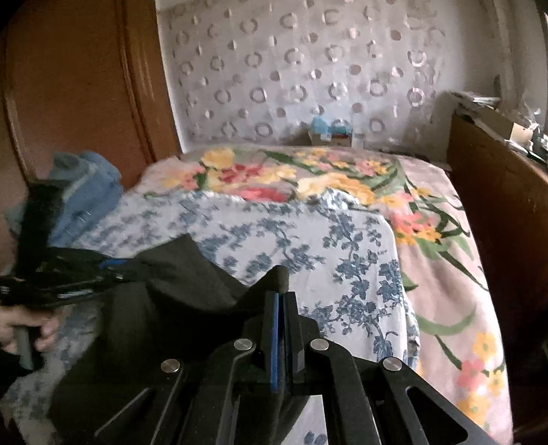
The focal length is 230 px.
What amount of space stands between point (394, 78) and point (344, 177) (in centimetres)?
111.9

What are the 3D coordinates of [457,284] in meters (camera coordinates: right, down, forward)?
(0.467, 0.146, 0.457)

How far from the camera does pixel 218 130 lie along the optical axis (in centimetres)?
201.3

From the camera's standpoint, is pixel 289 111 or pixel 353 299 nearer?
pixel 353 299

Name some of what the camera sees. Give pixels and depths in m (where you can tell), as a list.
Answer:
- wardrobe [73, 77]
- blanket [444, 240]: 0.590 m
- wallpaper [319, 69]: 1.499 m

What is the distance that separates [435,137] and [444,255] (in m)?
1.440

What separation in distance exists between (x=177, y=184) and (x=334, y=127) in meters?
1.252

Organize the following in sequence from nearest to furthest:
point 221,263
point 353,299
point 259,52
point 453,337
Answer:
point 353,299 < point 221,263 < point 453,337 < point 259,52

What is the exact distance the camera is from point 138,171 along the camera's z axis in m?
1.143

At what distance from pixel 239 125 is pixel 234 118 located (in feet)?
0.260

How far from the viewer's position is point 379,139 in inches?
64.97

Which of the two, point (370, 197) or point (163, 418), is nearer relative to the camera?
point (163, 418)

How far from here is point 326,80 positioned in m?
1.543

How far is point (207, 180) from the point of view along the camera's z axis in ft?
3.408

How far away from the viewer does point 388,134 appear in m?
1.597

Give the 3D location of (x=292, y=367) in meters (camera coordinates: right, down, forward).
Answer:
(0.006, 0.048, 0.067)

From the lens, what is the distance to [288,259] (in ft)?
0.875

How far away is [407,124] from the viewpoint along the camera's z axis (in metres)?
1.496
